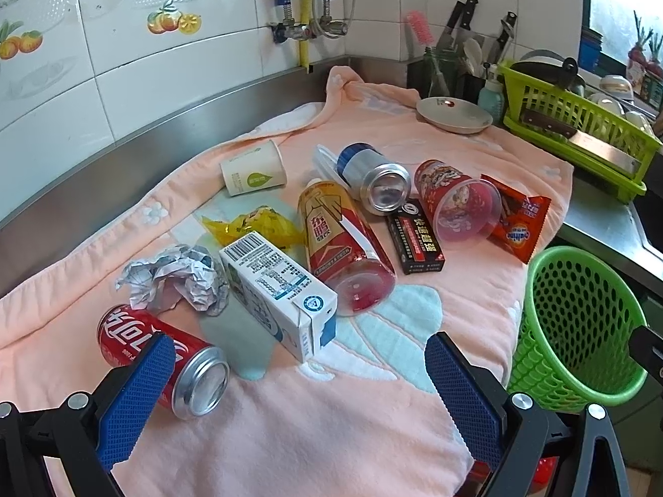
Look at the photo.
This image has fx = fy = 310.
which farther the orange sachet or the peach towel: orange sachet
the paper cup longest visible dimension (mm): 84
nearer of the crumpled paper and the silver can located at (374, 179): crumpled paper
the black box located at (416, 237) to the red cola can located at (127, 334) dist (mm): 300
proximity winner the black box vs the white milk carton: white milk carton
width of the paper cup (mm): 59
